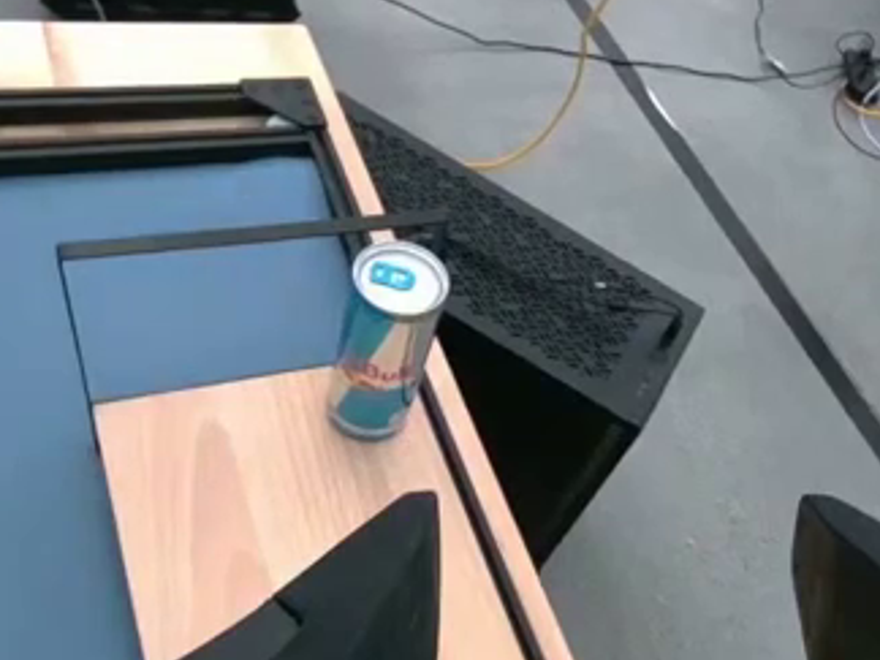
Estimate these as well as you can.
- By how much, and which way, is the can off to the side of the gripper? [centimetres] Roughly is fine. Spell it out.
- Left by nine centimetres.
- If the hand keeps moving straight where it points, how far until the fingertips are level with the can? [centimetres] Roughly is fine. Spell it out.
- Thirty-six centimetres.
